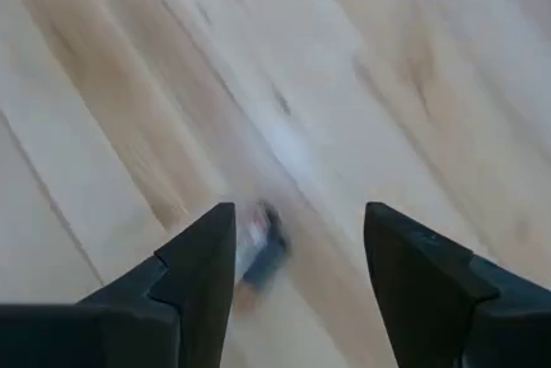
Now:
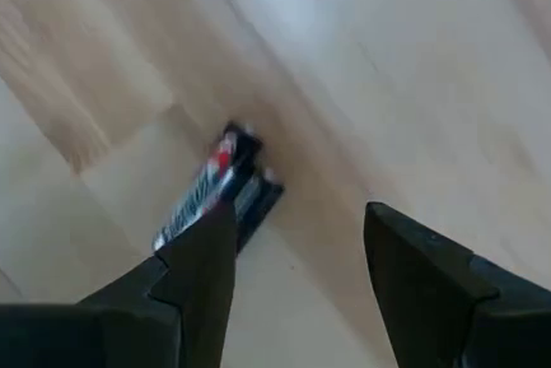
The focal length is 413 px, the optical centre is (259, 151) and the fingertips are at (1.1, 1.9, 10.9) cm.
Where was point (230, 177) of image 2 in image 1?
[264, 241]
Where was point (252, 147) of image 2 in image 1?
[274, 220]
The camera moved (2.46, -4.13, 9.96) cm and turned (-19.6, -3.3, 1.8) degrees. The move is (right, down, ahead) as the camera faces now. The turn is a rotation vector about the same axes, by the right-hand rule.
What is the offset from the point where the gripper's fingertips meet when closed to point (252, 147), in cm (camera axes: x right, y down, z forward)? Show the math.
Same point in image 1: (274, 220)
Lens distortion: small
Without the rotation = (274, 220) rotated by (19.6, 3.3, -1.8) degrees = (298, 76)
Parallax in y = 76 - 147 = -71 px
Pixels from centre = 76 - 151 = -75 px
Depth = (focal length * move down - pixels from centre * move ahead) / parallax = (413 * (-4.13) - (-75) * 9.96) / (-71) = (-1705.69 - (-747)) / (-71) = -958.69 / (-71) = 13.5 cm
Right of the camera = (x - centre x) * depth / focal length = (252 - 259) * 13.5 / 413 = -0.2 cm
Down from the camera = (y - centre y) * depth / focal length = (147 - 151) * 13.5 / 413 = -0.1 cm
From the fingertips = (right, down, depth) - fingertips = (-0.2, -0.1, 13.5) - (1.1, 1.9, 10.9) = (-1.3, -2.0, 2.6) cm
Between the fingers? no
